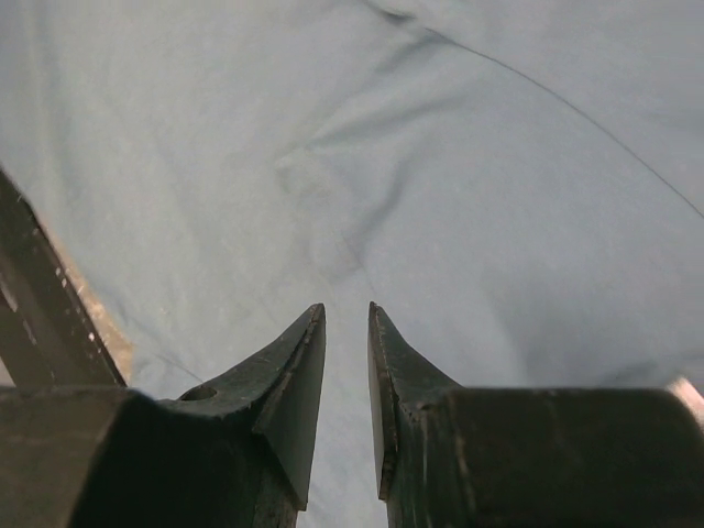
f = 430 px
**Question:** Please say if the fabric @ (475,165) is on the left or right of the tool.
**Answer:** Right

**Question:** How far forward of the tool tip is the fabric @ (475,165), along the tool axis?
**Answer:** 11.0 cm

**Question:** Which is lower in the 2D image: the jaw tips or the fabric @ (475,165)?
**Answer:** The jaw tips

